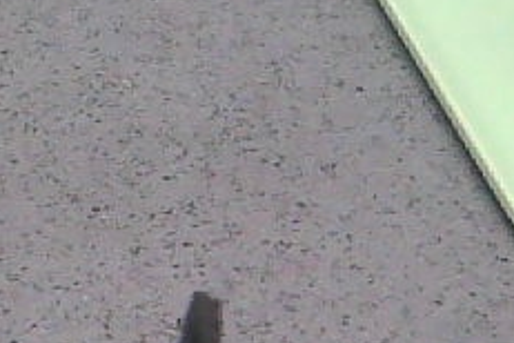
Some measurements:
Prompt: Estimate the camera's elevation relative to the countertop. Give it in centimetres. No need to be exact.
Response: approx. 31 cm

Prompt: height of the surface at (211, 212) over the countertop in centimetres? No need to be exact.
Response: approx. 0 cm

